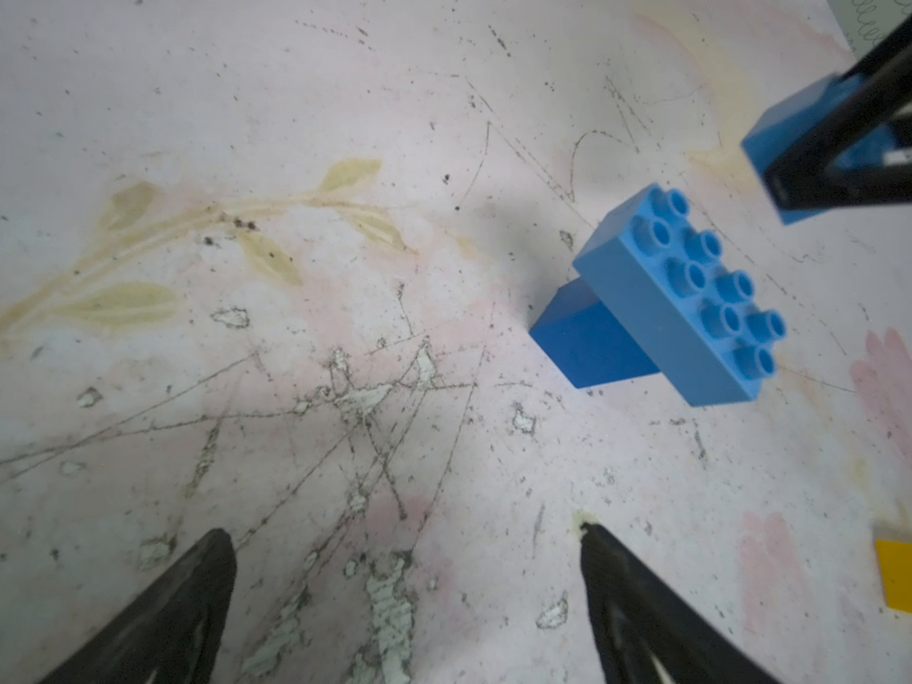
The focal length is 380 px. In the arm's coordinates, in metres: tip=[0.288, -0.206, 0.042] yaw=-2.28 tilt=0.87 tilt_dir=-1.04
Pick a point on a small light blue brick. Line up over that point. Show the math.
Small light blue brick: at (648, 264)
Going straight down, the gripper lands at: (374, 534)
Offset right in the picture ≈ 0.064 m
Offset up in the picture ≈ 0.070 m
Picture right, in the arm's axes = (cos(yaw), sin(yaw)) = (cos(-2.28), sin(-2.28)) = (-0.651, -0.759)
Picture up, in the arm's axes = (-sin(yaw), cos(yaw)) = (0.759, -0.651)
Move = offset right * picture right + offset up * picture up = 0.064 * (-0.651, -0.759) + 0.070 * (0.759, -0.651) = (0.011, -0.094) m
Goal = tip + move = (0.288, -0.206) + (0.011, -0.094) = (0.299, -0.300) m
Distance to move = sqrt(0.011^2 + (-0.094)^2) = 0.095 m
Lined up to begin with (within 0.02 m)? 0.095 >= 0.02, so no
